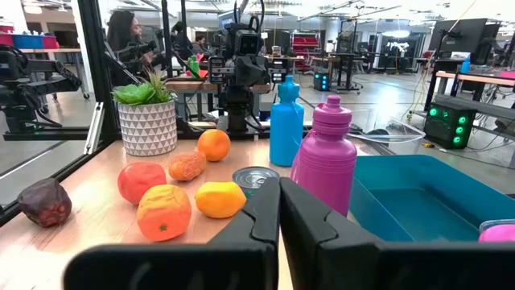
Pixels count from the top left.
[request] To get to the pink bottle at pixel 324,163 in this view, which way must the yellow fruit at pixel 220,200 slide, left or right?
[reply] Right.
[request] Is the width of the blue bottle at pixel 286,113 larger than 5.3 centimetres? (Y/N)
[reply] Y.
[request] What depth direction, closer to the camera or farther from it, takes the pink bottle at pixel 324,163 to the blue bottle at pixel 286,113?
[reply] Farther.
